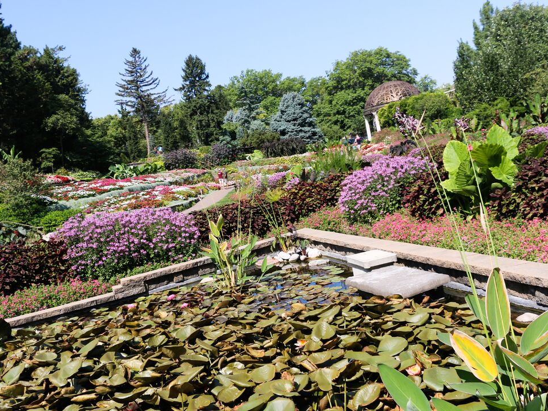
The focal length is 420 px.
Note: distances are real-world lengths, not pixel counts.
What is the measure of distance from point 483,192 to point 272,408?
410 cm

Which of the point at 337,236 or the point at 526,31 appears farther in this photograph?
the point at 526,31

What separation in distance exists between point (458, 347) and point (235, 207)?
5.85 meters

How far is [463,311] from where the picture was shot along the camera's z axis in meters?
2.84

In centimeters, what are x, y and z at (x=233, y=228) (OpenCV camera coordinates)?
(-66, 37, 679)

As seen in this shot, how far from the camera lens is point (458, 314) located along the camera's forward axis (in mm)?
2903

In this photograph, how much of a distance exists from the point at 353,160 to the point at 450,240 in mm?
4693

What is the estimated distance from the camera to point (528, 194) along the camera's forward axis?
4421mm

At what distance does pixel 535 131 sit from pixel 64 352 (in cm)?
1186

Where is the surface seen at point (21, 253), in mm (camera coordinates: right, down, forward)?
(-3351, 639, 5499)

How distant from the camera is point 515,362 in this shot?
1262 millimetres

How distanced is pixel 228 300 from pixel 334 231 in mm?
3209

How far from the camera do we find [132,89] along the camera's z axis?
5130 cm

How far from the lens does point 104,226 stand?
5.54 meters

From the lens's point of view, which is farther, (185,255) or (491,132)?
(185,255)

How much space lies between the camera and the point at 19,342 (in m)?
3.17

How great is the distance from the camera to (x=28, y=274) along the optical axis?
533cm

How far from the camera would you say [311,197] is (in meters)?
7.70

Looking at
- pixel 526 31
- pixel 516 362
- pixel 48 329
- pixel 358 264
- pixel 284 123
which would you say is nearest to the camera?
pixel 516 362

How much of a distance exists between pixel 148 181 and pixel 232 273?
15.7 metres

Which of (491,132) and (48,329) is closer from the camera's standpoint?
(48,329)

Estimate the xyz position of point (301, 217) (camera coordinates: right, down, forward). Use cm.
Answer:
(49, 22, 751)

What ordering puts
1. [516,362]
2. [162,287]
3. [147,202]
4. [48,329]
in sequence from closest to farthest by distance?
[516,362] → [48,329] → [162,287] → [147,202]
